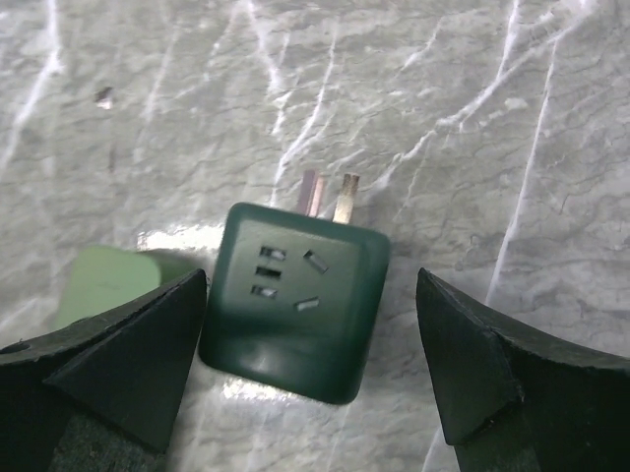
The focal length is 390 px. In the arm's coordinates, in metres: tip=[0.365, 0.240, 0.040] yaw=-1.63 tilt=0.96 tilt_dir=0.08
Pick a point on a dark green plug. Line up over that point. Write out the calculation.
Dark green plug: at (295, 300)
Going straight down, the gripper lands at: (308, 281)
Error right in the image ≈ 0.003 m
Error up in the image ≈ -0.005 m
Image right, in the arm's axes = (cos(yaw), sin(yaw)) = (cos(-1.63), sin(-1.63)) = (-0.059, -0.998)
Image up, in the arm's axes = (-sin(yaw), cos(yaw)) = (0.998, -0.059)
Move = error right × image right + error up × image up = 0.003 × (-0.059, -0.998) + (-0.005) × (0.998, -0.059) = (-0.005, -0.003) m
New position = tip + move = (0.365, 0.240) + (-0.005, -0.003) = (0.360, 0.237) m
Length of the move = √((-0.005)² + (-0.003)²) = 0.006 m
Lined up to begin with (within 0.02 m)? 0.006 < 0.02, so yes
